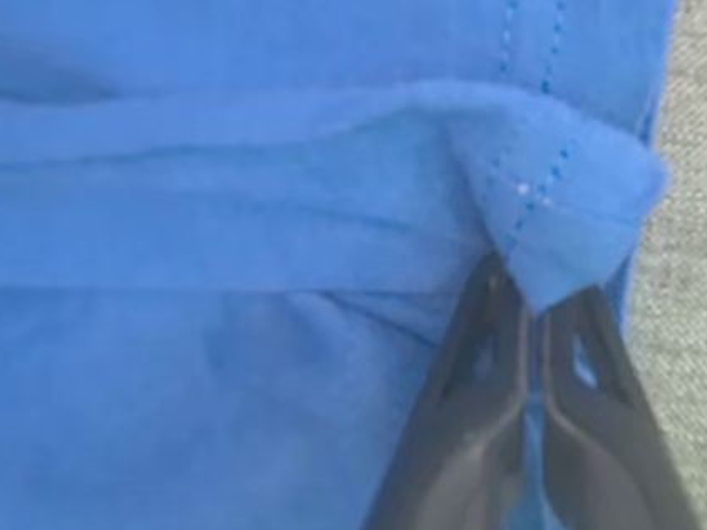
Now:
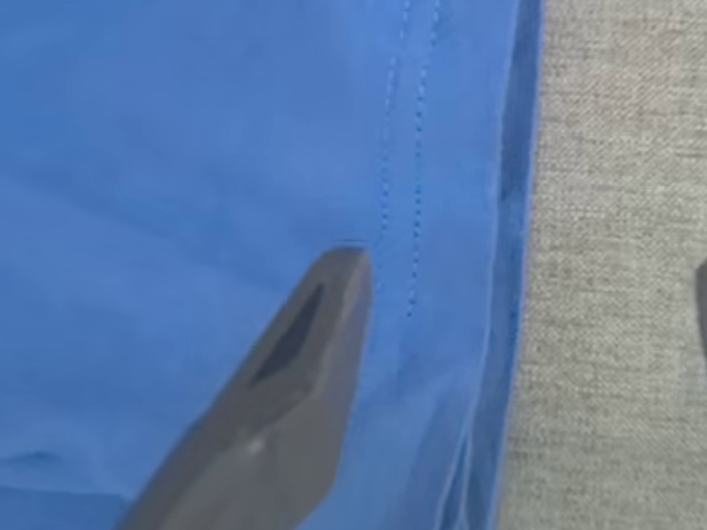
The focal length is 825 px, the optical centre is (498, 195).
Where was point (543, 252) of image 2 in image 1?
[655, 253]
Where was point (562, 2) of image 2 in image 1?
out of view
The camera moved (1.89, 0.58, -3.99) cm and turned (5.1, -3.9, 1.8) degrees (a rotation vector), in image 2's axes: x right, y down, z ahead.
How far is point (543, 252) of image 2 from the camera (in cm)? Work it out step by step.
Match in image 1: (655, 253)
Lens distortion: small
With the camera's turn undone = (655, 253) rotated by (-5.1, 3.9, -1.8) degrees = (719, 323)
Disparity in x = 719 − 543 = 176 px
Pixels from centre = 719 − 498 = 221 px
Depth = (focal length × move right − pixels from centre × move ahead) ÷ disparity = (825 × 1.89 − 221 × (-3.99)) ÷ 176 = (1559.25 − (-881.79)) ÷ 176 = 2441.04 ÷ 176 = 13.9 cm
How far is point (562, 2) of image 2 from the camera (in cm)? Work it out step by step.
Match in image 1: out of view, so can't triangulate
Estimated depth ≈ 13.9 cm
